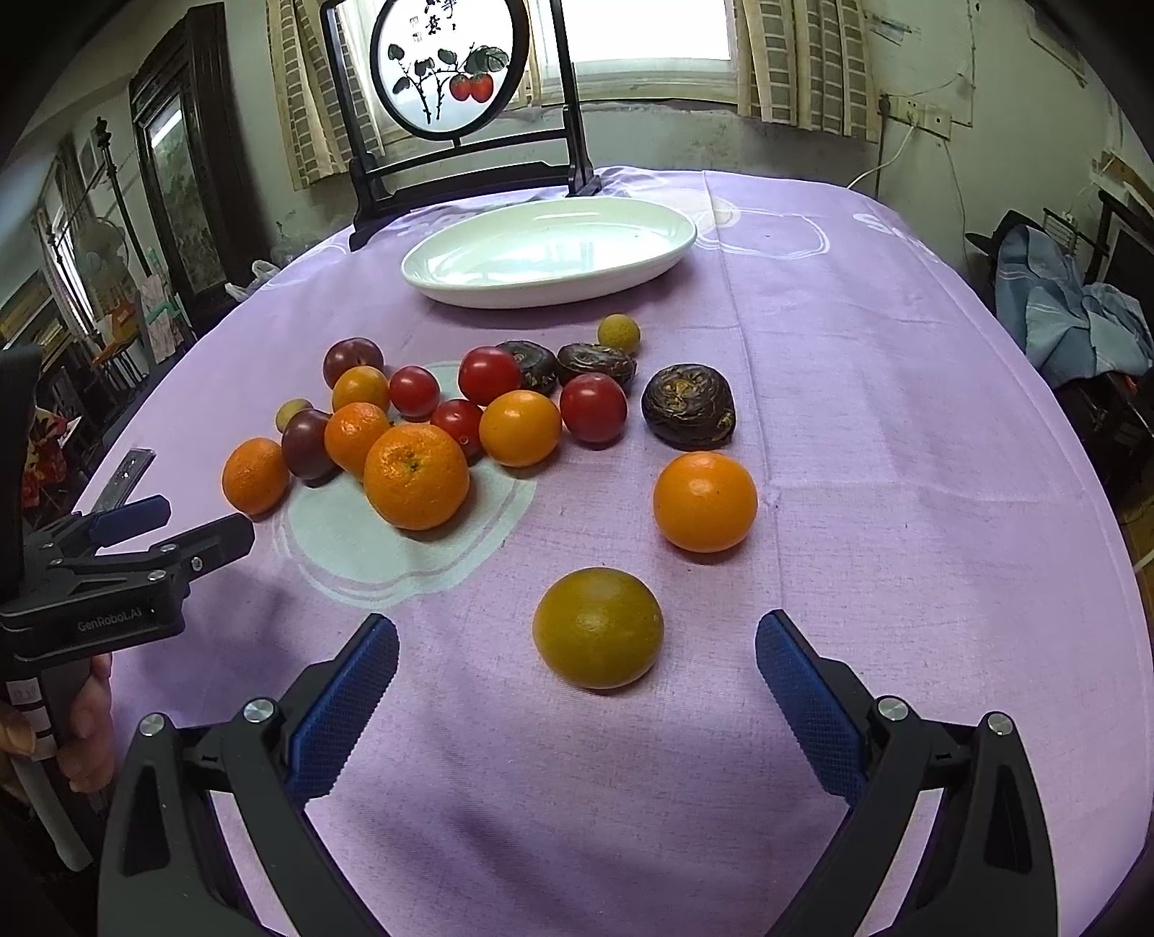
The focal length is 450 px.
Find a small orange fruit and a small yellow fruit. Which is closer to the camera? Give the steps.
Small orange fruit: pixel (703, 496), depth ≈ 14.7 cm
Small yellow fruit: pixel (619, 330), depth ≈ 24.4 cm
Comparison: 14.7 < 24.4
Answer: small orange fruit
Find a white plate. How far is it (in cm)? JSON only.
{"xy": [550, 251], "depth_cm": 37.1}
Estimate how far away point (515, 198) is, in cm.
53.3
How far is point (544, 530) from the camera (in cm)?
18.3
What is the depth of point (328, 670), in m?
0.078
